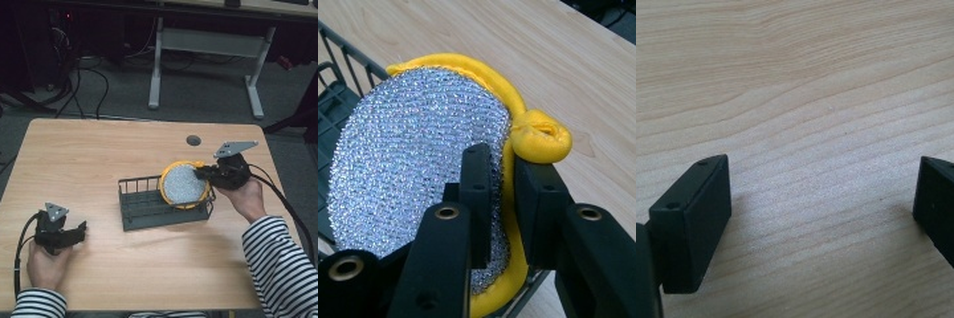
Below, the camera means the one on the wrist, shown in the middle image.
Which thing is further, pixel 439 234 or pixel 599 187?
pixel 599 187

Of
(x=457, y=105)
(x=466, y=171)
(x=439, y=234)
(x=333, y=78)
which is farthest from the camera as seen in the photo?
(x=333, y=78)

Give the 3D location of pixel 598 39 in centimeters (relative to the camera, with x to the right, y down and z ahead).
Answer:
(15.4, -15.2, 36.3)

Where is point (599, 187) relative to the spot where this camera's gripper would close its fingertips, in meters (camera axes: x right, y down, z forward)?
(0.097, 0.018, 0.135)

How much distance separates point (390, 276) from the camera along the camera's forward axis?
0.204ft

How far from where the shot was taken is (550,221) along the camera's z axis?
0.08 m

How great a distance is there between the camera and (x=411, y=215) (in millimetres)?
99

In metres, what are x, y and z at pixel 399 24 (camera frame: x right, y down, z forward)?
(-0.101, -0.175, 0.373)

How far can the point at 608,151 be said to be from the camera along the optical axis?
0.27 m

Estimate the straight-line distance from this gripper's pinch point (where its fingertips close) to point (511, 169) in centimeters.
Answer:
1.4

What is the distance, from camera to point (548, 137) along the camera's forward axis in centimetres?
8.9

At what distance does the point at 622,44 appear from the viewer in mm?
358

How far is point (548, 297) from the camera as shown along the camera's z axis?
0.20 m

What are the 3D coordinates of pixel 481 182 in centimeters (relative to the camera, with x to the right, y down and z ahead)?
(0.1, 0.6, 7.8)

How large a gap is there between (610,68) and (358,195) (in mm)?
324

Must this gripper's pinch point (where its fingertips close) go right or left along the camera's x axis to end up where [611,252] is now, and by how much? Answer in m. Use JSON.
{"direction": "right", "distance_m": 0.018}

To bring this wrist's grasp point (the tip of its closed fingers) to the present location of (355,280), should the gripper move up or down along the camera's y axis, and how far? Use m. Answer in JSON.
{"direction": "down", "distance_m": 0.017}

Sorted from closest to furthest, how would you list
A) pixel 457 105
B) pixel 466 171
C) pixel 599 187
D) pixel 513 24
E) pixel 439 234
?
1. pixel 439 234
2. pixel 466 171
3. pixel 457 105
4. pixel 599 187
5. pixel 513 24

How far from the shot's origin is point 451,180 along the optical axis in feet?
0.32

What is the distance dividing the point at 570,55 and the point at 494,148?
0.963ft

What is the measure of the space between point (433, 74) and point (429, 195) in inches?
1.83

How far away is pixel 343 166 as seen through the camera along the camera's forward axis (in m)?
0.11

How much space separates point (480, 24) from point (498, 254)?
350mm

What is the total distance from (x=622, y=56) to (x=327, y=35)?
0.32 metres

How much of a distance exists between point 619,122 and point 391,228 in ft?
0.86

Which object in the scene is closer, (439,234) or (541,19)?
(439,234)

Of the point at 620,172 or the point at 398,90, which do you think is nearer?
the point at 398,90
